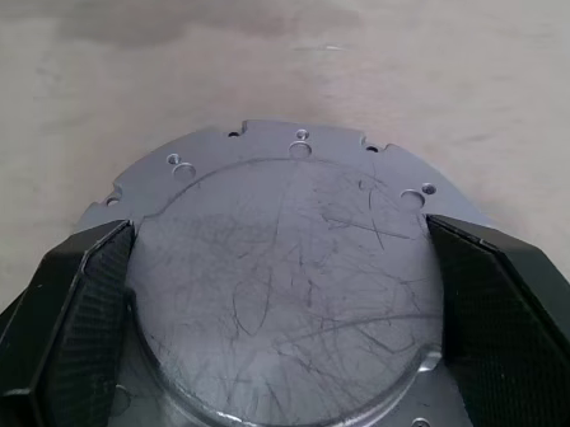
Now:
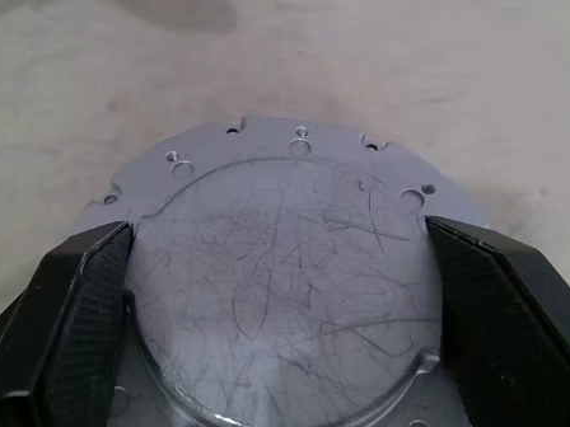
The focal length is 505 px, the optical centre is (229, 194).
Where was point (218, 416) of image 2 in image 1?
moved
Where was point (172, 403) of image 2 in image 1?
moved
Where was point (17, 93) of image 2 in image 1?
[46, 177]
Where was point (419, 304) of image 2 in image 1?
moved
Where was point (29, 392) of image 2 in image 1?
on the gripper
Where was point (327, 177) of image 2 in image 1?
moved
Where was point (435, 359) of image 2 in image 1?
moved
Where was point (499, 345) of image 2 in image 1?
on the gripper
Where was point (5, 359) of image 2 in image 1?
on the gripper
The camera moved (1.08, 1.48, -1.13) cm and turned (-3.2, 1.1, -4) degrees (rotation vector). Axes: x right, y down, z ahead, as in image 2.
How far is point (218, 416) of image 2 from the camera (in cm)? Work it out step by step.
Match in image 1: it moved, so can't triangulate
Depth by eye ≈ 8.1 cm
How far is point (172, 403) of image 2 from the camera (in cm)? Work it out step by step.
Match in image 1: it moved, so can't triangulate
Depth by eye ≈ 8.4 cm
